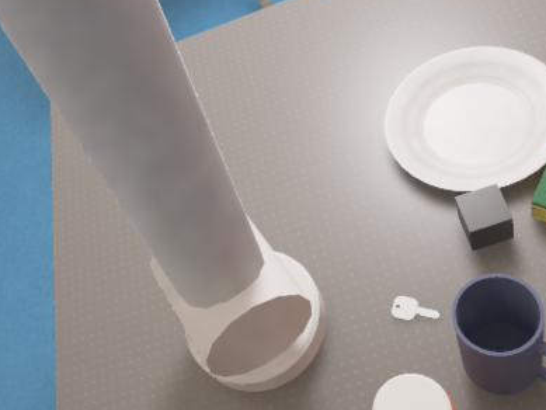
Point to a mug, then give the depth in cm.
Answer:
(504, 327), 67.1 cm

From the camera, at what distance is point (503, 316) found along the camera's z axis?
65.9 centimetres

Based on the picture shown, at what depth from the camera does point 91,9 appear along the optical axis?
353 mm

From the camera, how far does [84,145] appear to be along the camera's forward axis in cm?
44.1

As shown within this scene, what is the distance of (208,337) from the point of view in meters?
0.606

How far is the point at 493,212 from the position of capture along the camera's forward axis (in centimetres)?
69.0

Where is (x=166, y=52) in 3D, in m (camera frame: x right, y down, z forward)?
(-0.061, -0.087, 0.411)

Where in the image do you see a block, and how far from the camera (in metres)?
(484, 216), 0.691 metres

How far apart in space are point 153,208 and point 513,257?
0.386m

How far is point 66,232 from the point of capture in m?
0.887

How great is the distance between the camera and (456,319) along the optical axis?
59.2 centimetres

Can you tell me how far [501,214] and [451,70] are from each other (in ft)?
0.690

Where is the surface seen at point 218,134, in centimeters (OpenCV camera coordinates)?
(-6.8, -8.8, 89.4)

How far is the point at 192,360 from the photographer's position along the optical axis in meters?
0.750
